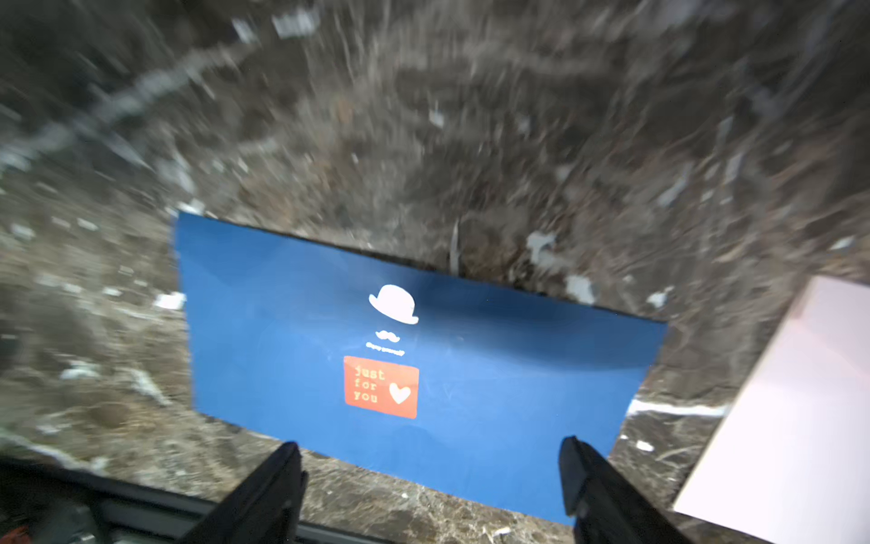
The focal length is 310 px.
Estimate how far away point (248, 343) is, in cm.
15.7
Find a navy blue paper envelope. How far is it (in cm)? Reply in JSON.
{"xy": [518, 400], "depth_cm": 14.1}
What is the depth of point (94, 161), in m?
0.14
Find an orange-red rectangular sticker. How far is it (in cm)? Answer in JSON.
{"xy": [382, 386], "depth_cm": 15.1}
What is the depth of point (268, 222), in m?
0.14
